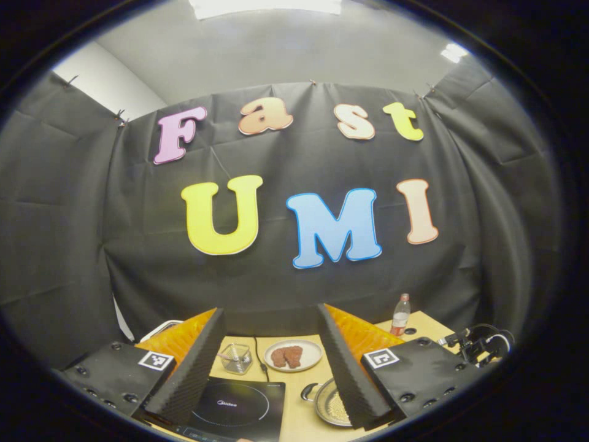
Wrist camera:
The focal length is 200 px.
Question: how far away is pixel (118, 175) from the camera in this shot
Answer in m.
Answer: 0.767

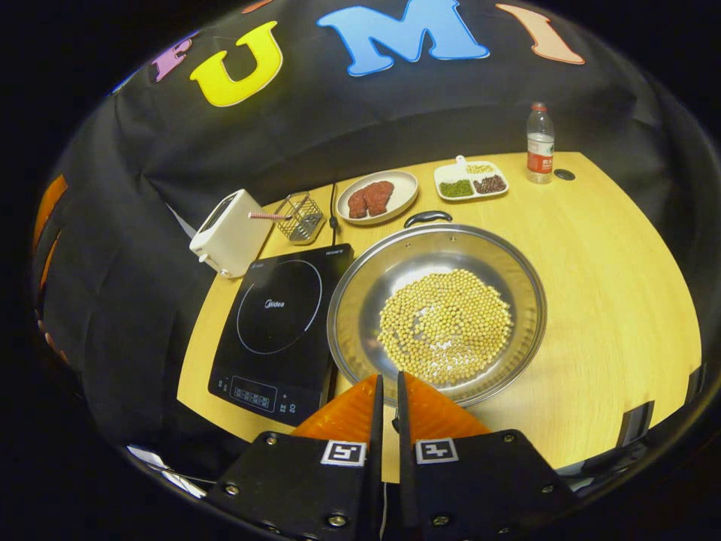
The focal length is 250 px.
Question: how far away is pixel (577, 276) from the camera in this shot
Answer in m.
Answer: 0.263

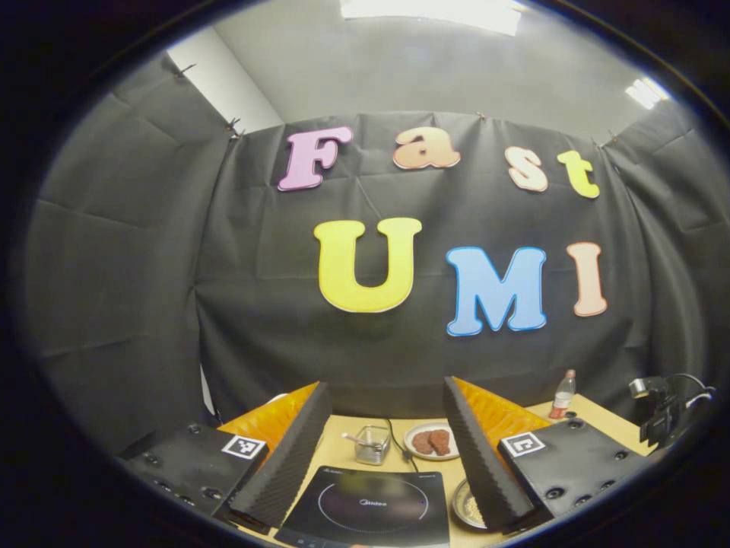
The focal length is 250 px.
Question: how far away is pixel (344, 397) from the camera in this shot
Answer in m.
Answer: 0.777

